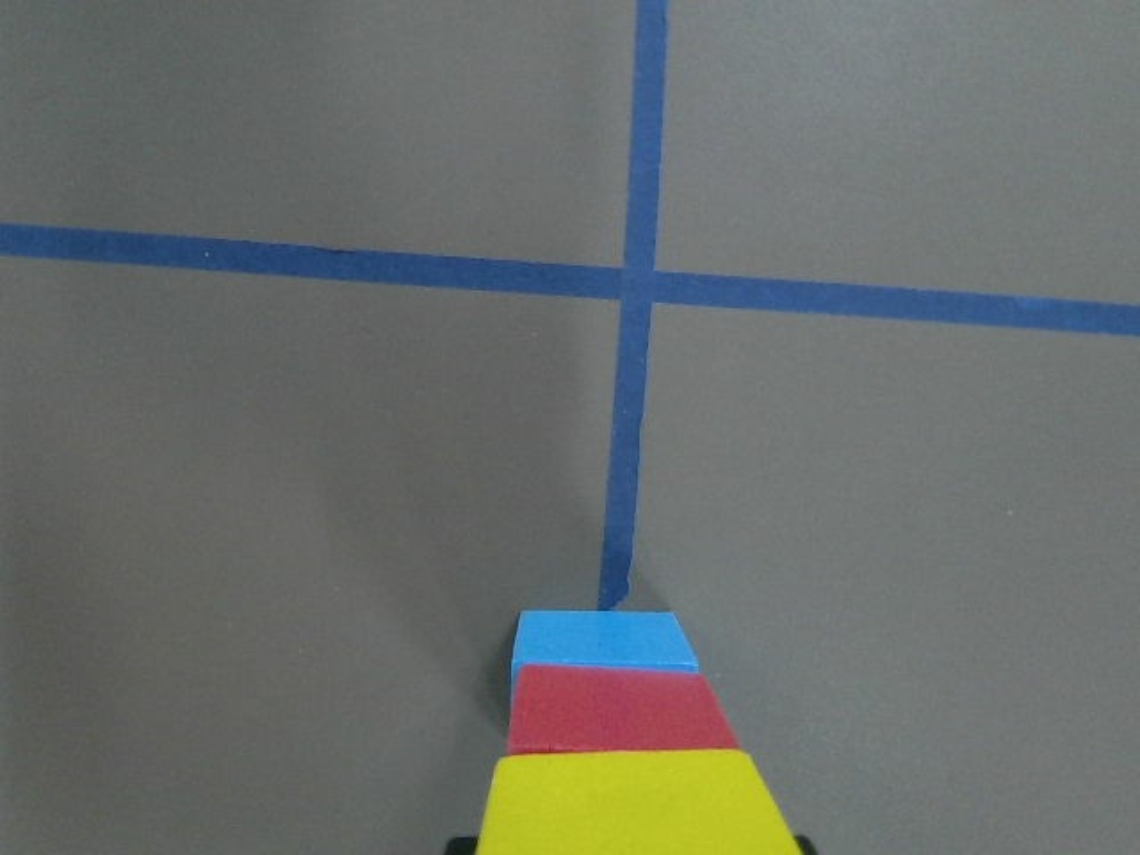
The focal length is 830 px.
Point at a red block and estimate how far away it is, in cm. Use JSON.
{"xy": [572, 711], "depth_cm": 18.3}
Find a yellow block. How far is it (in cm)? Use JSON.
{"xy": [611, 802], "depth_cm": 14.7}
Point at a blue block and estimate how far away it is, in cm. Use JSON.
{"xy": [635, 636], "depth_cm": 24.1}
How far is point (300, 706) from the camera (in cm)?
26.9
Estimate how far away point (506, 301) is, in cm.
26.2
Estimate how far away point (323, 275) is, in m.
0.260
